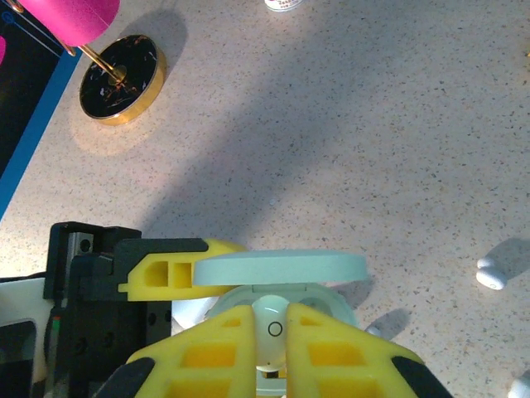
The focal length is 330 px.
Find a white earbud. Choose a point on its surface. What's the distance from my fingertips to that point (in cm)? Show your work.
Where the fingertips would meet: at (271, 322), depth ~ 9.3 cm
White earbud: at (490, 275), depth ~ 26.2 cm
Forward = object depth - fingertip depth = 26.2 - 9.3 = 16.9 cm
Right of the fingertips ~ 18.2 cm
Down from the fingertips ~ 2.5 cm
Total distance = sqrt(forward**2 + right**2 + down**2) = sqrt(16.9**2 + 18.2**2 + 2.5**2) = 25.0 cm
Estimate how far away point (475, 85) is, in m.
0.326
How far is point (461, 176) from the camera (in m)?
0.305
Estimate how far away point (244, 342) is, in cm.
6.9
